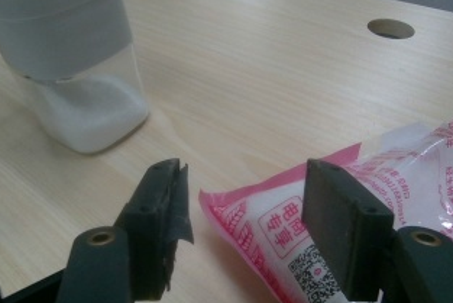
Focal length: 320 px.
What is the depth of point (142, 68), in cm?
31.4
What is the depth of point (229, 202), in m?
0.181
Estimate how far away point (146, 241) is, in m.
0.071
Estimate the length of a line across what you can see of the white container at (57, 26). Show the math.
Physical size ~ 7.3 cm
Edge pixels: (18, 76), (124, 16)
Apparent size = sqrt((124 - 18)**2 + (76 - 16)**2) = 122 px
